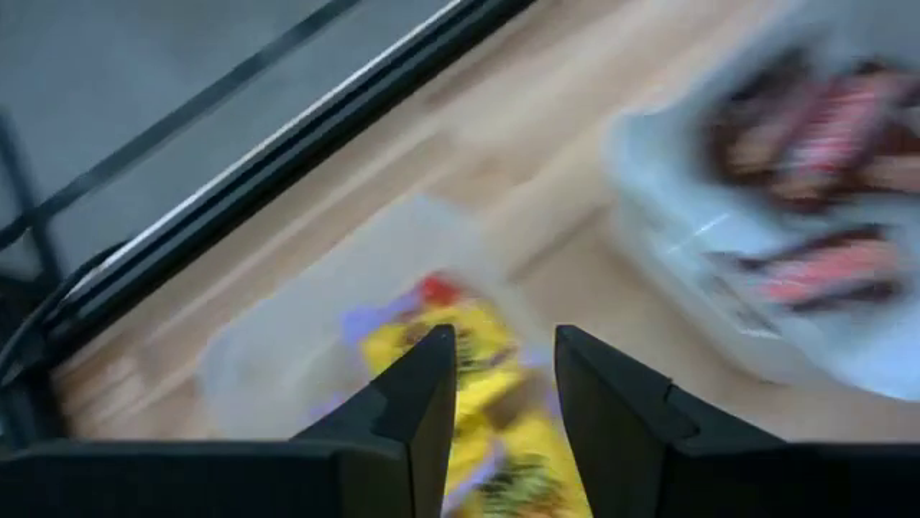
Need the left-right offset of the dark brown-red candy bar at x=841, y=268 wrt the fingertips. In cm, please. right: 15.7
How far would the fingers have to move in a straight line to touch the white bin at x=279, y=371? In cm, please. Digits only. 19.1
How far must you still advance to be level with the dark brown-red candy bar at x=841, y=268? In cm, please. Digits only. 9.6
